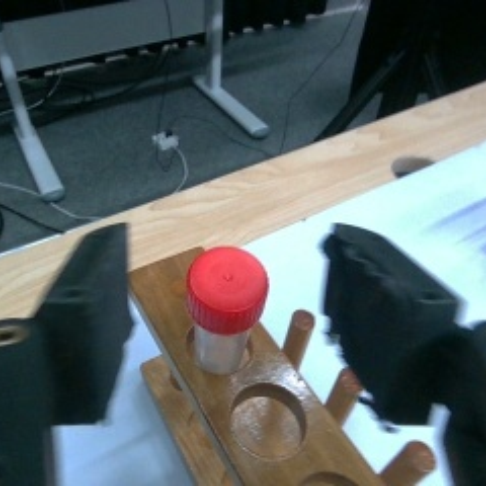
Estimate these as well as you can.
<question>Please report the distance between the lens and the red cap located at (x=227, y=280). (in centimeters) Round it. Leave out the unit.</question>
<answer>11</answer>
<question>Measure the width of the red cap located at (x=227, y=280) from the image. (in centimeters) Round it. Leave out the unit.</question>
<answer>2</answer>
